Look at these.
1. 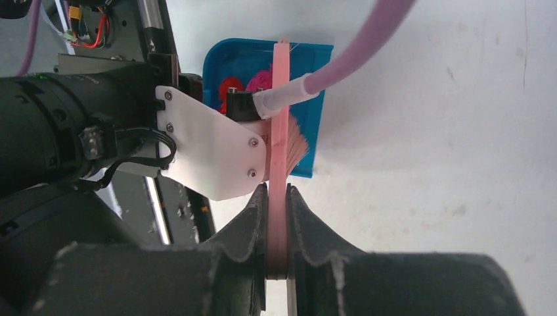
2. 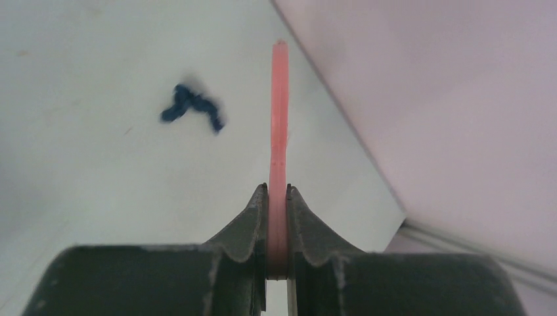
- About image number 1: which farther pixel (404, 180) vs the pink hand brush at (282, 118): pixel (404, 180)
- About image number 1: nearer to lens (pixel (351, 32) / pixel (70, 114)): pixel (70, 114)
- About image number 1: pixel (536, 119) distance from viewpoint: 22.2 centimeters
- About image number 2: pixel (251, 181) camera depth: 37.9 centimeters
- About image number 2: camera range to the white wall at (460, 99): 28.8 centimeters
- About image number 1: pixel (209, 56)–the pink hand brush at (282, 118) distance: 13.9 centimeters
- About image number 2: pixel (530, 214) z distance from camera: 34.6 centimeters
